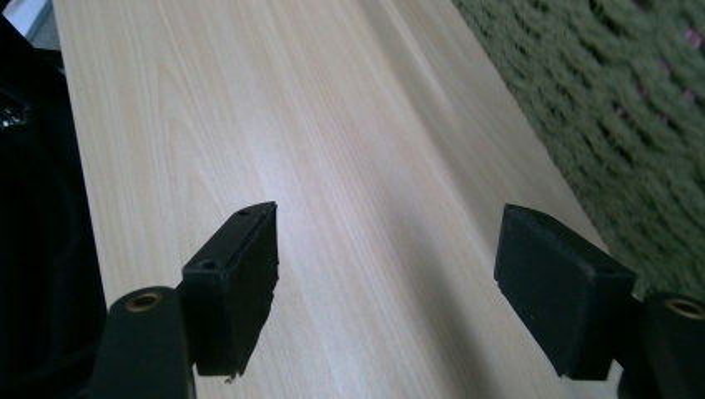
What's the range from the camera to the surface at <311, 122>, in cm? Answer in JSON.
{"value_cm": 19}
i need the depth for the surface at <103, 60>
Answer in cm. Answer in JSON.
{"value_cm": 24}
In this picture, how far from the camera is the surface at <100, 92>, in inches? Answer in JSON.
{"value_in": 9}
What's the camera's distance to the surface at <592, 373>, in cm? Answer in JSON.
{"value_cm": 7}
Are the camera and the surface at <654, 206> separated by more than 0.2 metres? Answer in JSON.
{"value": false}
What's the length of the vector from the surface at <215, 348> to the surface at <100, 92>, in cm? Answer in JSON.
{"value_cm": 24}
